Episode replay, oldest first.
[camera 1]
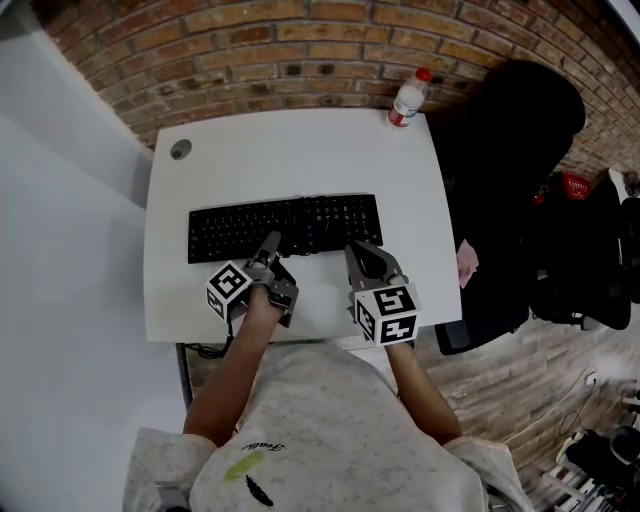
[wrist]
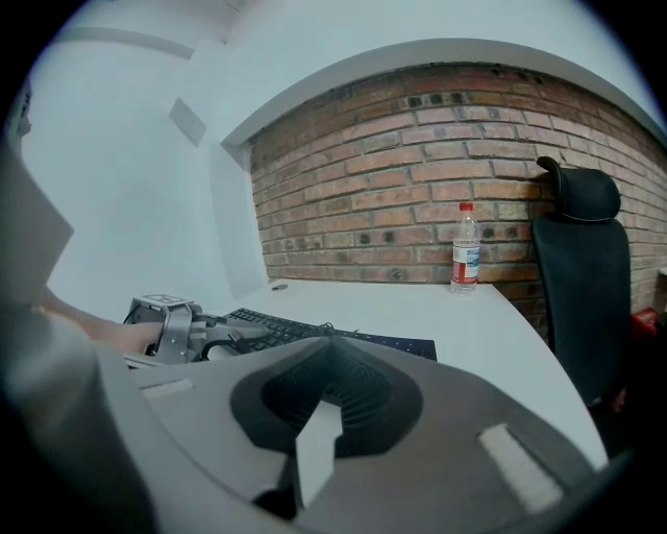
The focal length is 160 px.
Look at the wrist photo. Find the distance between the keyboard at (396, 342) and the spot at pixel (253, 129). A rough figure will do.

92 centimetres

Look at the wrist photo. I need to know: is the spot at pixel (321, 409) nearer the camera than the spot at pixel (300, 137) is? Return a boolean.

true

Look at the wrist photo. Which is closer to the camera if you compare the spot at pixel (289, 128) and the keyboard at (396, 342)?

the keyboard at (396, 342)

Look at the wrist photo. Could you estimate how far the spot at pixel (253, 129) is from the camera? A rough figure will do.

54 centimetres

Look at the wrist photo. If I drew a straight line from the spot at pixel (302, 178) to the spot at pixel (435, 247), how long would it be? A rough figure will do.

54 centimetres

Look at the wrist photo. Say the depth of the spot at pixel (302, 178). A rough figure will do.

58 centimetres

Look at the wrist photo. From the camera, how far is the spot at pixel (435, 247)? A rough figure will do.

43 centimetres

